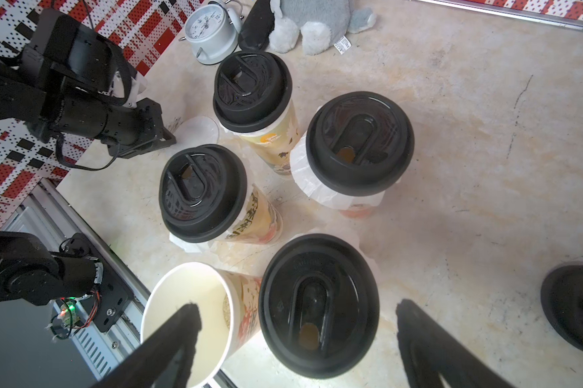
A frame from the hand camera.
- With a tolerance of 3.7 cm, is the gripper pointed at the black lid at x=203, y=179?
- no
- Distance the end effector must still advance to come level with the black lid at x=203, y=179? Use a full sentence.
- The forward offset of the black lid at x=203, y=179 from the gripper's fingertips along the gripper's pointing direction is 12.3 cm.
